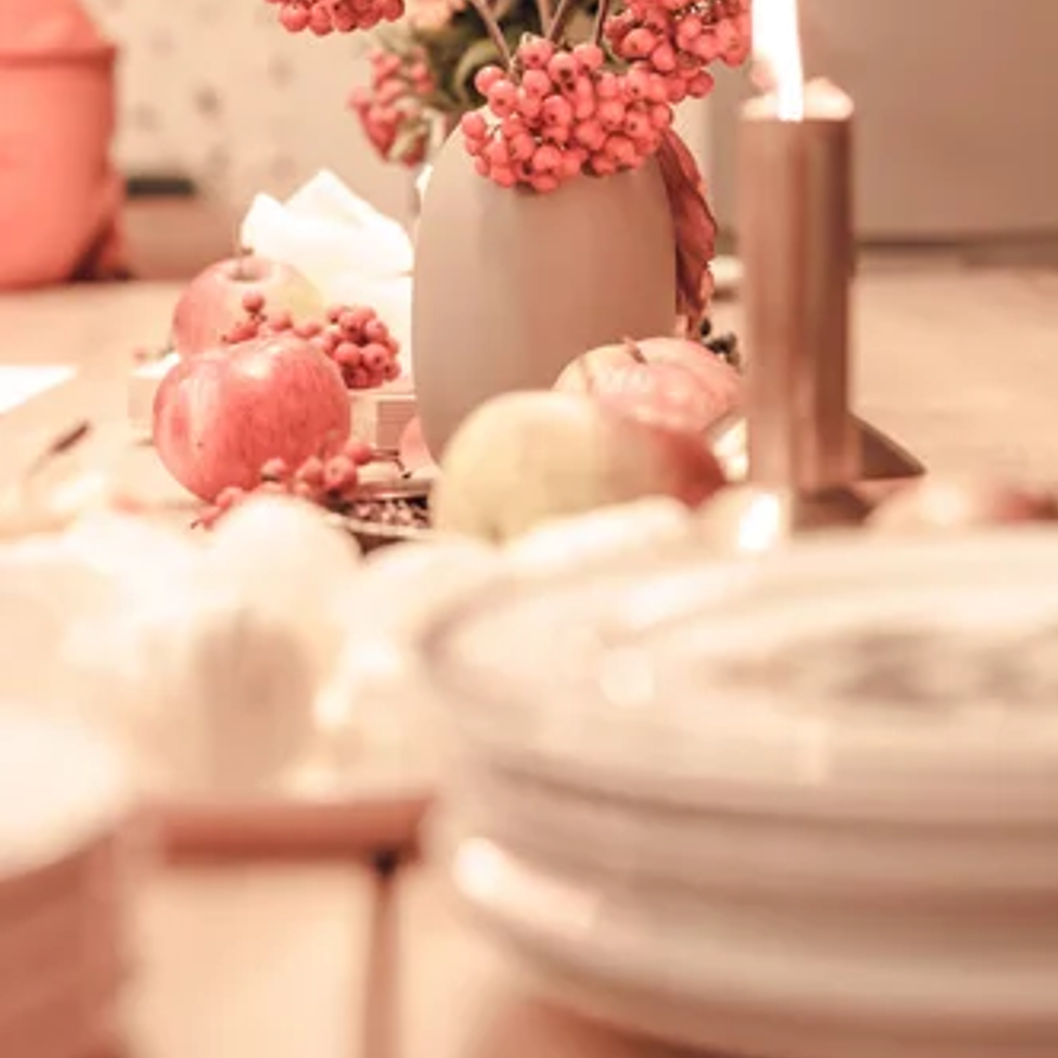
Operator: farther from camera: the white napkin or the lit candle?
Robot: the white napkin
